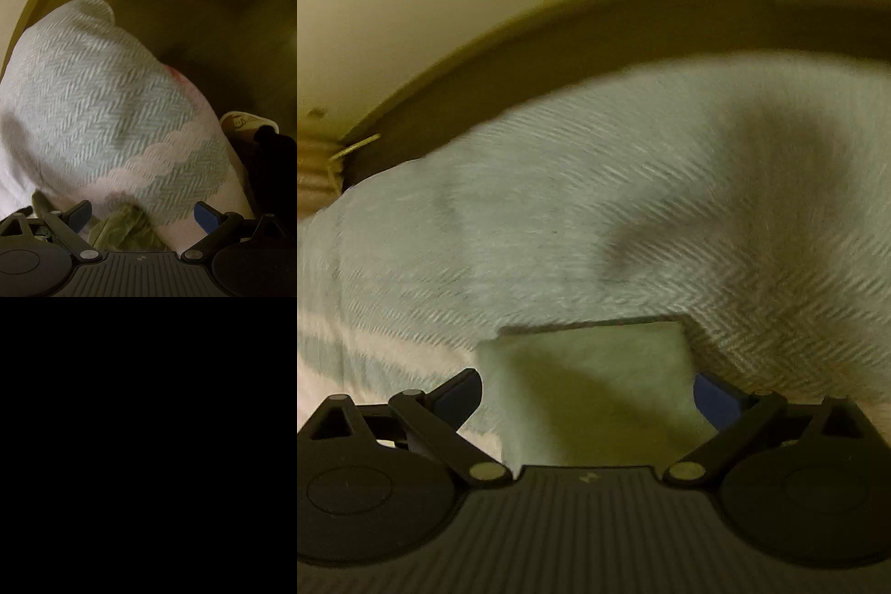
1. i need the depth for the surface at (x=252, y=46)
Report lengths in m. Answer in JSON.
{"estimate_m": 0.544}
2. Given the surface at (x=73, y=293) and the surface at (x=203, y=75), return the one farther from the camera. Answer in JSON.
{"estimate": "surface at (x=203, y=75)"}
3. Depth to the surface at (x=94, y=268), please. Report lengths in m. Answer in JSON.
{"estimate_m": 0.048}
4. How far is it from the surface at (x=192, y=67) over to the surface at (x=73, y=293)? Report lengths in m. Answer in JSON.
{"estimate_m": 0.757}
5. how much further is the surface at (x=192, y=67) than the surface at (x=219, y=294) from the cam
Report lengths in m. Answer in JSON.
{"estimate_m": 0.628}
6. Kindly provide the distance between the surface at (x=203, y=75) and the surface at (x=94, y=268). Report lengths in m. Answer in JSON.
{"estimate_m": 0.743}
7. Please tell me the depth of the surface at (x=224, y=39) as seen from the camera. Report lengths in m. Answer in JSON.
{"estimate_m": 0.571}
